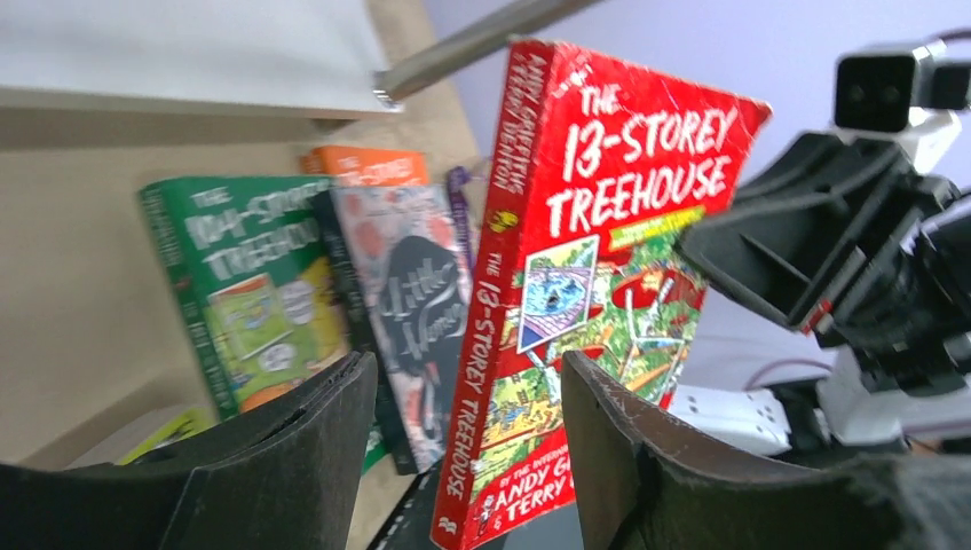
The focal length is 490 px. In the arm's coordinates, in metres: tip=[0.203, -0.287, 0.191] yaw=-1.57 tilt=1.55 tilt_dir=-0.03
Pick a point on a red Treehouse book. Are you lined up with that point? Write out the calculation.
Red Treehouse book: pixel (625, 140)
Where the gripper would land if it went straight down: (123, 465)
Error right in the image ≈ 0.000 m
Error up in the image ≈ 0.070 m
Image right, in the arm's axes = (cos(yaw), sin(yaw)) = (cos(-1.57), sin(-1.57)) = (0.001, -1.000)
Image up, in the arm's axes = (-sin(yaw), cos(yaw)) = (1.000, 0.001)
Move = error right × image right + error up × image up = 0.000 × (0.001, -1.000) + 0.070 × (1.000, 0.001) = (0.070, 0.000) m
New position = tip + move = (0.203, -0.287) + (0.070, 0.000) = (0.273, -0.287) m
Length of the move = √(0.070² + 0.000²) = 0.070 m
Lined up (within 0.02 m)? 0.070 ≥ 0.02, so no
